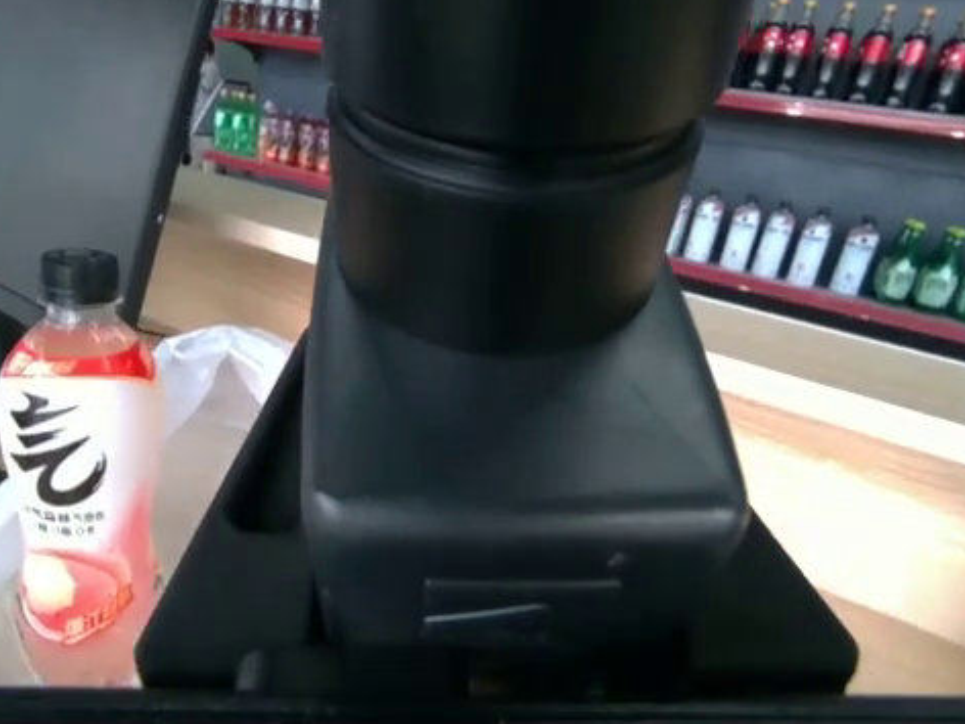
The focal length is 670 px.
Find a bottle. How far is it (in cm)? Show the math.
Pixel: (863, 236)
Opposite edges: (842, 292), (871, 218)
Size in the image = sqrt((871 - 842)^2 + (292 - 218)^2) = 79 px
True size ≈ 17.2 cm
Depth = focal length * true size / size in the image = 670 * 17.2 / 79 = 145.9 cm
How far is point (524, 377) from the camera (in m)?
0.07
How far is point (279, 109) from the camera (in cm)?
210.2
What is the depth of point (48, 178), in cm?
42.1
